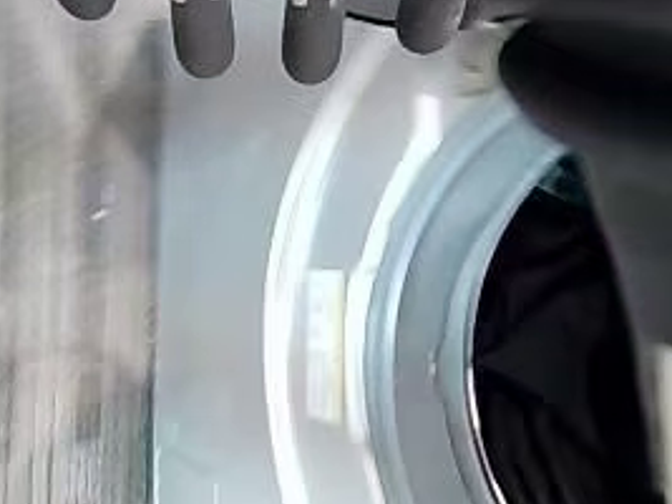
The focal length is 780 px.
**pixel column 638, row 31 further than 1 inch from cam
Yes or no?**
yes

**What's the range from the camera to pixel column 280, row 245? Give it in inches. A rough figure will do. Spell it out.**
eighteen inches

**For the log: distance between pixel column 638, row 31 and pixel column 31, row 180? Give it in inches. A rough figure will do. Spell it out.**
twenty-two inches

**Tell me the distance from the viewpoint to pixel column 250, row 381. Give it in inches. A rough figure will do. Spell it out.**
nineteen inches

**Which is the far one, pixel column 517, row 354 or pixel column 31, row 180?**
pixel column 31, row 180

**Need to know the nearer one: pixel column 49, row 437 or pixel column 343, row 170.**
pixel column 343, row 170

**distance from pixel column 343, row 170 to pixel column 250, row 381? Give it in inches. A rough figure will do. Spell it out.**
six inches

